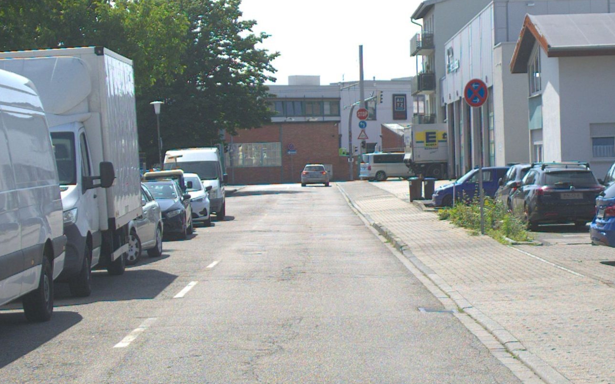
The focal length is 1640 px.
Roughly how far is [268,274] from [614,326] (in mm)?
9181

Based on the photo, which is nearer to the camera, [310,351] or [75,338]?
[310,351]

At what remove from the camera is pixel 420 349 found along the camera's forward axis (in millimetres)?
14966

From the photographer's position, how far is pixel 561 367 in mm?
13453

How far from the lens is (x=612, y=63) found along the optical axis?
56799 mm

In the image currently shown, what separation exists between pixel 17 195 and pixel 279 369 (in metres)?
3.38

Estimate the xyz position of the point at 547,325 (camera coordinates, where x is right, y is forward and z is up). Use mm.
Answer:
(2463, 16798, -1363)

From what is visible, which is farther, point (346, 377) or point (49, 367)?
point (49, 367)

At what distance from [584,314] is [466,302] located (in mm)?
2349

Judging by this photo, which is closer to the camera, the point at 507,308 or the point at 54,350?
the point at 54,350

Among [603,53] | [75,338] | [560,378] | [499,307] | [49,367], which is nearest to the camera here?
[560,378]

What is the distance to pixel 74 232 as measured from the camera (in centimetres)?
1823

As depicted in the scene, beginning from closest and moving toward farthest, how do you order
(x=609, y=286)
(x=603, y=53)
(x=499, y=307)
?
(x=499, y=307) < (x=609, y=286) < (x=603, y=53)

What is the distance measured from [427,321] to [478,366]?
390 cm

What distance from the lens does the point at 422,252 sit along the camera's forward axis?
99.5ft

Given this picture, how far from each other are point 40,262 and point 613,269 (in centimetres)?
1053

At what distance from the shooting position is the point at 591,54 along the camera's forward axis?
186 feet

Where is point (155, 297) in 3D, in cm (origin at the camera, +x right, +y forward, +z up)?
(-200, 2159, -137)

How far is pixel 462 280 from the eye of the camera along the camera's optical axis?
2282 centimetres

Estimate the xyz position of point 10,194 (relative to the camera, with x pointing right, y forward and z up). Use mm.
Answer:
(-2723, 15100, -26)

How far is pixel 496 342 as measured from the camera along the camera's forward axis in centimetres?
1541

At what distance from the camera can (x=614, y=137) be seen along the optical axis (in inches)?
2544

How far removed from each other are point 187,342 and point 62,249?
2.34 meters
